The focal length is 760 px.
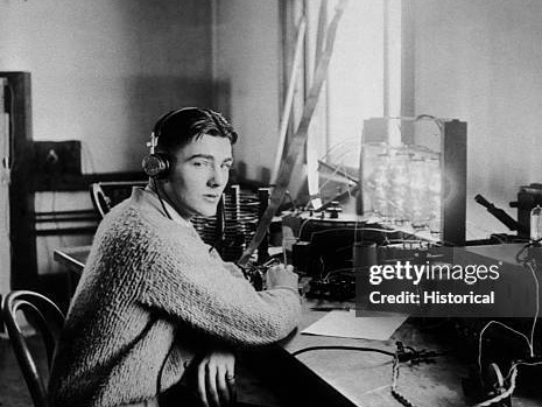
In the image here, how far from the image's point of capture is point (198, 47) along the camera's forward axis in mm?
4901

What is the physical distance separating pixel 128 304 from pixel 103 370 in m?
0.14

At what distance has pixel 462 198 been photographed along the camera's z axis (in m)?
2.01

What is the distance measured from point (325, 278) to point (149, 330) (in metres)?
0.82

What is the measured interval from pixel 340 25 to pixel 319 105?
0.46 m

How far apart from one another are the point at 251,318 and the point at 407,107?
1404 mm

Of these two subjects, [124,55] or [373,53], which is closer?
[373,53]

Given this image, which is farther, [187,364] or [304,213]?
[304,213]

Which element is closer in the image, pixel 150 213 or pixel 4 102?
pixel 150 213

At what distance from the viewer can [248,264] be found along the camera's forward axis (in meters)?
2.45

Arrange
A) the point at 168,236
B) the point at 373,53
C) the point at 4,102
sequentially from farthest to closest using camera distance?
the point at 4,102 → the point at 373,53 → the point at 168,236

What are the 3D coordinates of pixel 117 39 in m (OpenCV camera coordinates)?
(-0.96, -1.03, 4.77)

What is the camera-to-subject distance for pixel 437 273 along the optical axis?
173cm

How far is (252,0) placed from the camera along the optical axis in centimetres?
431

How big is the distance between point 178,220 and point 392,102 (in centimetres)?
154

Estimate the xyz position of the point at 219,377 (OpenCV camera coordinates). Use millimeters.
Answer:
(-105, 355, 1558)

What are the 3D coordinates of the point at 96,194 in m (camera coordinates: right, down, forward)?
(-0.68, -0.04, 2.99)

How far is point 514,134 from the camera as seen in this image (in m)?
2.20

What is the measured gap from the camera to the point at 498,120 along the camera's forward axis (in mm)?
2265

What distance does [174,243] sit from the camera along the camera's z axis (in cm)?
148

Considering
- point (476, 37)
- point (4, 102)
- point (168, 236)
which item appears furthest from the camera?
point (4, 102)

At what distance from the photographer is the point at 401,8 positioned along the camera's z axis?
2.71m

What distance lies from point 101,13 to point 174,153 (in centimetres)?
334
